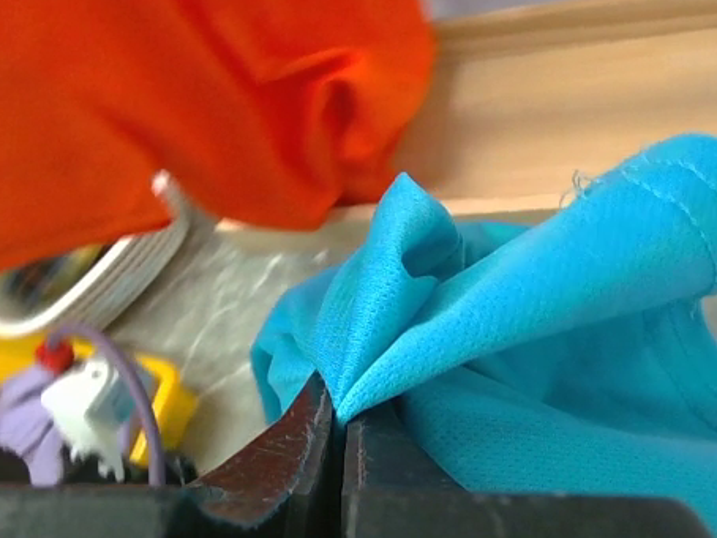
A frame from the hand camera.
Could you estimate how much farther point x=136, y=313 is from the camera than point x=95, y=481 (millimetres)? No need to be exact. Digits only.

285

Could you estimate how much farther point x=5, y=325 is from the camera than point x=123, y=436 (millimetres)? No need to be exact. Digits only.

207

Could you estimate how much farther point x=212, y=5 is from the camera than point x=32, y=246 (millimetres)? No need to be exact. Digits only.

79

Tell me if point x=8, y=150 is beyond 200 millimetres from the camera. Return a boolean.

true

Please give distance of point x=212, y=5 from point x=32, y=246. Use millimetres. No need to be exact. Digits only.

203

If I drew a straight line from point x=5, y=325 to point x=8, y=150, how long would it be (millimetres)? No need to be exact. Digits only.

310

